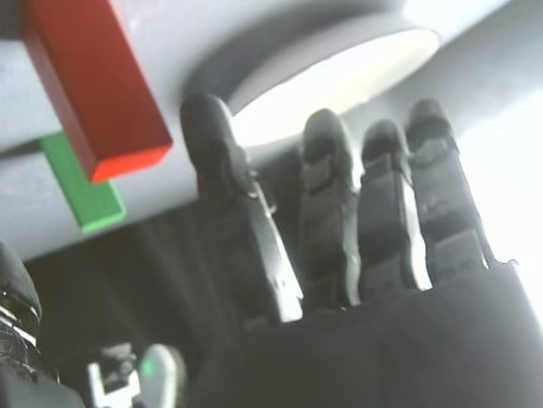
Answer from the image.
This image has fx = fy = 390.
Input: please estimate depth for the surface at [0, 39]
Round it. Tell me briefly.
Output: Looking through the camera, the surface at [0, 39] is about 16 cm away.
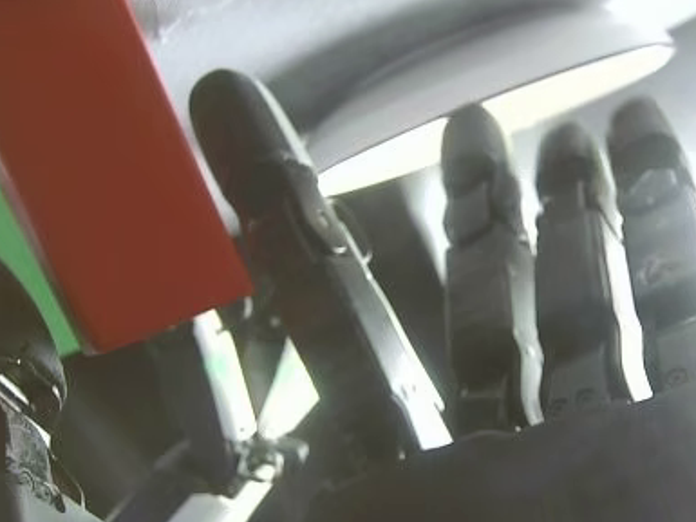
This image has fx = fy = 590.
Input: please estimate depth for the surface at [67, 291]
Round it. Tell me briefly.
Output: Looking through the camera, the surface at [67, 291] is about 11 cm away.
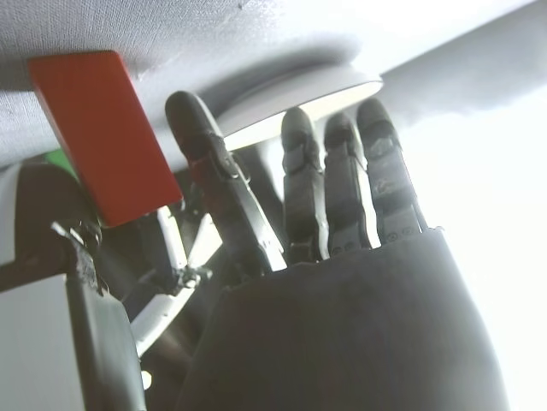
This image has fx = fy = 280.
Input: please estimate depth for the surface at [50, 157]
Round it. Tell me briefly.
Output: Looking through the camera, the surface at [50, 157] is about 19 cm away.
